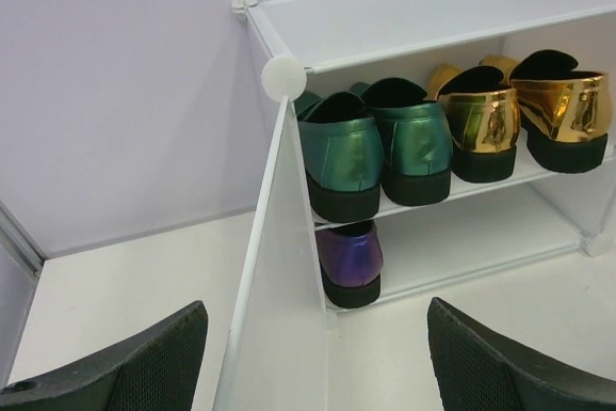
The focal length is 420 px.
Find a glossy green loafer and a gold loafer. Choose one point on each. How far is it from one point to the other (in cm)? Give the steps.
Glossy green loafer: pixel (410, 121), depth: about 42.2 cm
Gold loafer: pixel (564, 101), depth: about 44.8 cm
Offset across the image: about 17.6 cm
Depth offset = 44.8 - 42.2 = 2.6 cm
Straight-line distance = sqrt(offset across the image^2 + depth offset^2) = sqrt(17.6^2 + 2.6^2) = 17.8 cm
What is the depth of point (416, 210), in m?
0.682
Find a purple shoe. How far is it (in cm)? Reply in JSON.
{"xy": [351, 256], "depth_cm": 50.0}
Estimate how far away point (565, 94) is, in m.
0.444
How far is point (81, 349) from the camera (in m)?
0.579
